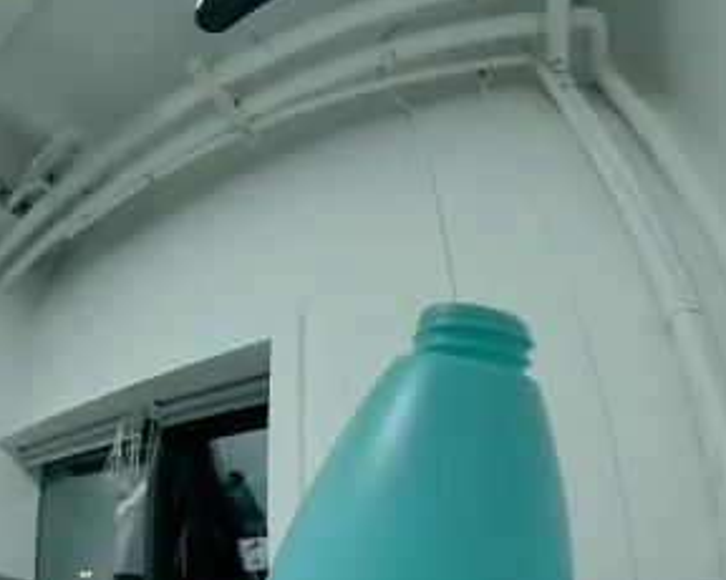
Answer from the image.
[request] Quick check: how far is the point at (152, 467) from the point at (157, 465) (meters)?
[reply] The distance is about 0.025 m.
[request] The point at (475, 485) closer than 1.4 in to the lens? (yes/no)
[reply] No
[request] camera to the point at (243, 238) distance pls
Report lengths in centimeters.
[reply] Looks like 142.5 cm.
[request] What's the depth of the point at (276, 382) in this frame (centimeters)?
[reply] Looks like 102.6 cm.
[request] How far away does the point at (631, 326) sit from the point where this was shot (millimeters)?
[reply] Roughly 794 mm from the viewpoint.
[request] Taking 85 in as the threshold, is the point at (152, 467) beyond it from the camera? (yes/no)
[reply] No
